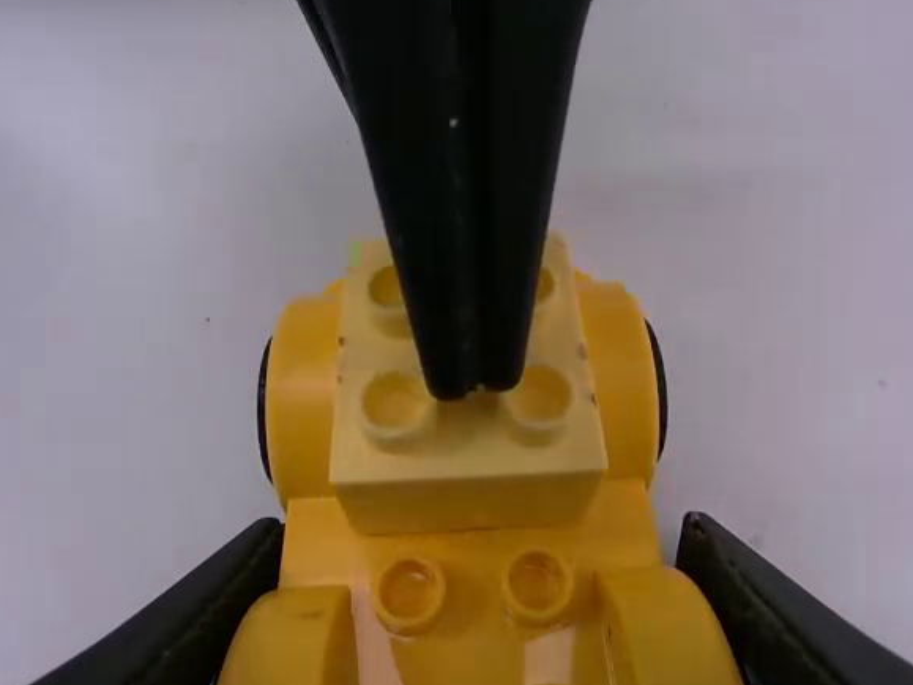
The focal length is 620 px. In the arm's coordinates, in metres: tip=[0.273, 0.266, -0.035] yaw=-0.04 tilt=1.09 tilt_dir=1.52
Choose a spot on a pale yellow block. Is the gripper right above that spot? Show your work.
Pale yellow block: at (467, 441)
Where the gripper would land: (481, 551)
Error right in the image ≈ -0.002 m
Error up in the image ≈ 0.003 m
Image right, in the arm's axes = (cos(yaw), sin(yaw)) = (cos(-0.04), sin(-0.04)) = (0.999, -0.040)
Image up, in the arm's axes = (-sin(yaw), cos(yaw)) = (0.040, 0.999)
Move = error right × image right + error up × image up = -0.002 × (0.999, -0.040) + 0.003 × (0.040, 0.999) = (-0.002, 0.003) m
Target = tip + move = (0.273, 0.266) + (-0.002, 0.003) = (0.271, 0.269) m
Length of the move = √((-0.002)² + 0.003²) = 0.004 m
Lined up (within 0.02 m)? 0.004 < 0.02, so yes
